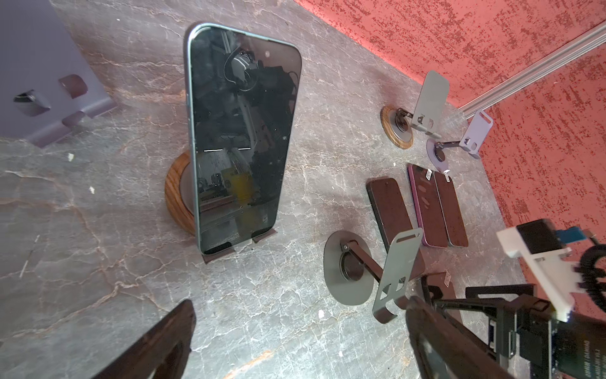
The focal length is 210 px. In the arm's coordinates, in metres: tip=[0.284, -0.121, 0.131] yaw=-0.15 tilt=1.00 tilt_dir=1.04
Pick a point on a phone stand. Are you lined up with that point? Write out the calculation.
Phone stand: pixel (173, 193)
Where the gripper would land if lowered vertically: (229, 302)
Offset right in the image ≈ -0.062 m
Offset up in the image ≈ 0.083 m
Image right, in the arm's axes = (cos(yaw), sin(yaw)) = (cos(-0.15), sin(-0.15)) = (0.989, -0.149)
Image up, in the arm's axes = (-sin(yaw), cos(yaw)) = (0.149, 0.989)
Move = offset right × image right + offset up × image up = -0.062 × (0.989, -0.149) + 0.083 × (0.149, 0.989) = (-0.049, 0.091) m
Goal = tip + move = (0.284, -0.121) + (-0.049, 0.091) = (0.235, -0.030) m
Length of the move = √((-0.049)² + 0.091²) = 0.103 m
Lined up (within 0.02 m)? 0.103 ≥ 0.02, so no
